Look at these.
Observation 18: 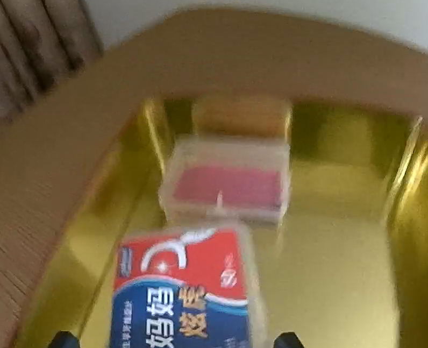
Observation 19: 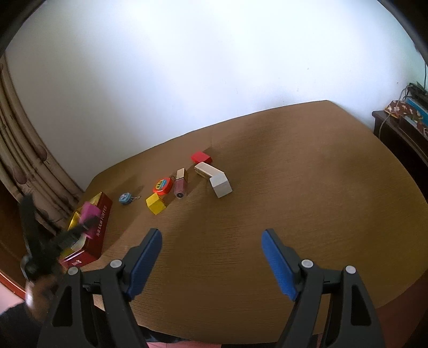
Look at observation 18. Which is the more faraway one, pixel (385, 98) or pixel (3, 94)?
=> pixel (3, 94)
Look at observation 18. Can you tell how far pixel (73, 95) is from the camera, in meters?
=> 0.289
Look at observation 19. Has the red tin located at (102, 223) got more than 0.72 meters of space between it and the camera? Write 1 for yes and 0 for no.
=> 0
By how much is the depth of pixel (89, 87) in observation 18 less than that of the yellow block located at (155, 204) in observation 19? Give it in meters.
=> 0.047
